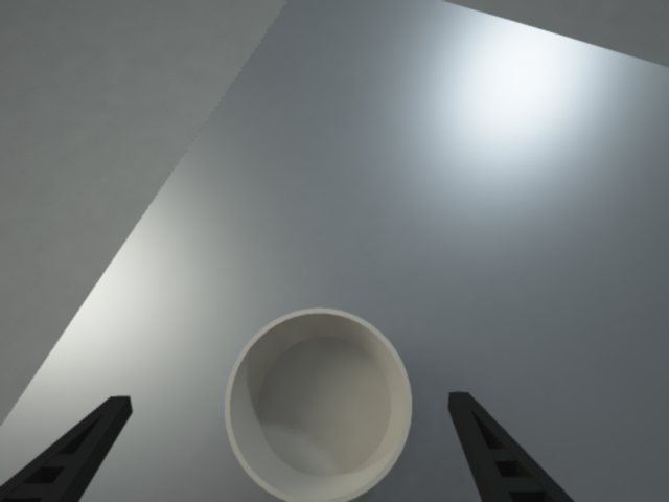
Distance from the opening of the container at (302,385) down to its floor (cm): 4
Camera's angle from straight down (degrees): 21
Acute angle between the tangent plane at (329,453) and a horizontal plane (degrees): 0
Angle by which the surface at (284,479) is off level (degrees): 80
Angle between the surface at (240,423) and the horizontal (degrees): 81
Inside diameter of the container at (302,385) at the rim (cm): 9
